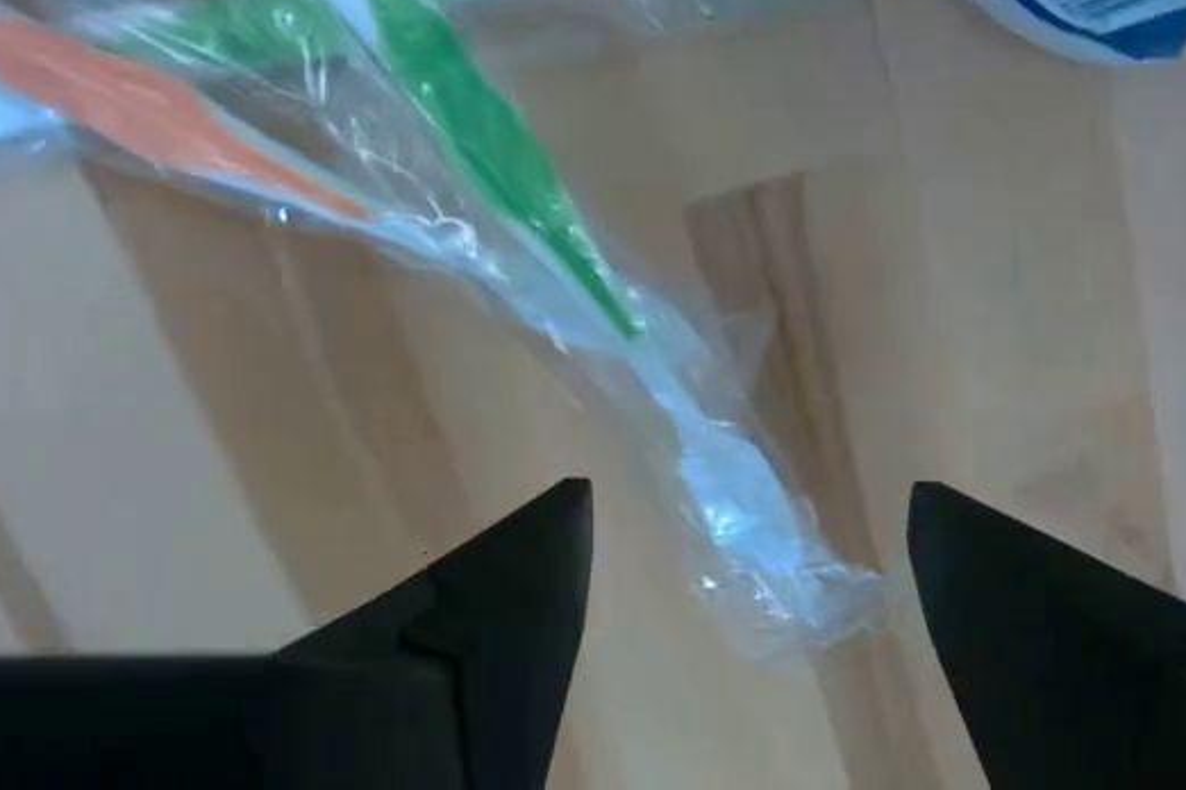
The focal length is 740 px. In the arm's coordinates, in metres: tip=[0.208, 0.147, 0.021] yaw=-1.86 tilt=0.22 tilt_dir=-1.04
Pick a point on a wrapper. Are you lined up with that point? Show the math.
Wrapper: at (289, 89)
Going straight down, the gripper lands at: (708, 447)
Offset right in the picture ≈ -0.069 m
Offset up in the picture ≈ 0.062 m
Picture right, in the arm's axes = (cos(yaw), sin(yaw)) = (cos(-1.86), sin(-1.86)) = (-0.285, -0.958)
Picture up, in the arm's axes = (-sin(yaw), cos(yaw)) = (0.958, -0.285)
Move = offset right * picture right + offset up * picture up = -0.069 * (-0.285, -0.958) + 0.062 * (0.958, -0.285) = (0.079, 0.048) m
Goal = tip + move = (0.208, 0.147) + (0.079, 0.048) = (0.287, 0.195) m
Distance to move = sqrt(0.079^2 + 0.048^2) = 0.092 m
Lined up (within 0.02 m)? 0.092 >= 0.02, so no
